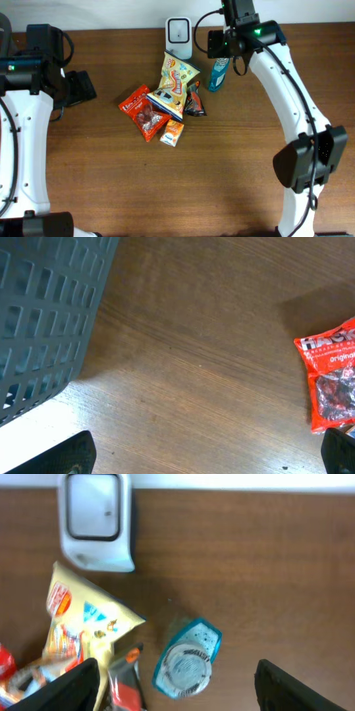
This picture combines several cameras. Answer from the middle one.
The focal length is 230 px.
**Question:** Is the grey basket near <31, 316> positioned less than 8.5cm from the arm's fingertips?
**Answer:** no

